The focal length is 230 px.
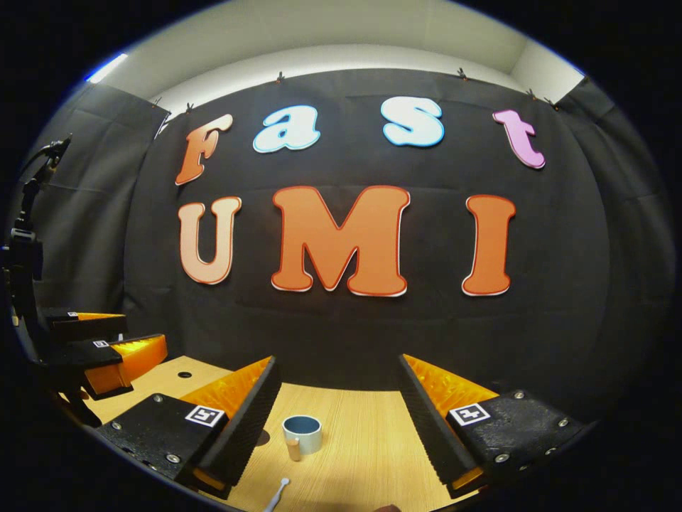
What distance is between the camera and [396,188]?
604 mm

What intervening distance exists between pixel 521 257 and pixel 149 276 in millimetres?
1390

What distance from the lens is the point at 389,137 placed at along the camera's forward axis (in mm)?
638

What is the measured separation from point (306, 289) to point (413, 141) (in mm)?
627

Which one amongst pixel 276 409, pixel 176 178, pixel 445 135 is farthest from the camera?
pixel 176 178

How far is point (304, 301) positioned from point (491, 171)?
755mm

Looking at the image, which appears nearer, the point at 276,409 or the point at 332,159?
the point at 276,409

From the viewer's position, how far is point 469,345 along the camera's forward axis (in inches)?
21.83

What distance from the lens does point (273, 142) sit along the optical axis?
713 millimetres

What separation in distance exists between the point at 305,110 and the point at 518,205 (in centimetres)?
84.9

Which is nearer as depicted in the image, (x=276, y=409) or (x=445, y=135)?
(x=276, y=409)

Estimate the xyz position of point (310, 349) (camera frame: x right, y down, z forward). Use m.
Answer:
(-0.093, 0.322, 0.636)

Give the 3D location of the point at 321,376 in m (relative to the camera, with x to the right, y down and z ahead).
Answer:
(-0.060, 0.433, 0.628)

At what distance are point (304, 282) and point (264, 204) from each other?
31.1cm

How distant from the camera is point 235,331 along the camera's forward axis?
67.9 centimetres

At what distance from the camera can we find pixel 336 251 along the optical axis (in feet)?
2.04

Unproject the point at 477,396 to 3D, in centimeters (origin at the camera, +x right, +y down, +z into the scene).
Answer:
(6.4, 7.3, 7.2)

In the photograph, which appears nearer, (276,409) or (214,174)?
(276,409)

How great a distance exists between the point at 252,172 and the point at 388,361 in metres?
0.83

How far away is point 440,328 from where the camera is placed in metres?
0.57

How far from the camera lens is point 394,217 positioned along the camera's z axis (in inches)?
23.71

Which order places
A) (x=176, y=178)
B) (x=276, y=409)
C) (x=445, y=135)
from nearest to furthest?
1. (x=276, y=409)
2. (x=445, y=135)
3. (x=176, y=178)

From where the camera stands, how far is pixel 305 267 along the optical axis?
640mm
